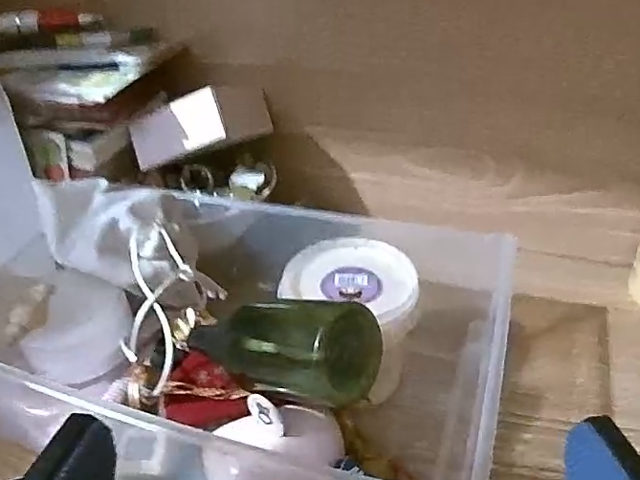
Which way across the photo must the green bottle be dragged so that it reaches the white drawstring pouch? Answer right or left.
left
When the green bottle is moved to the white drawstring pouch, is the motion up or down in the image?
up
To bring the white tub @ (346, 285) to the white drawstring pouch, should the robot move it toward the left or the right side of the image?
left
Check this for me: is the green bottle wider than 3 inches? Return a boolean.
false
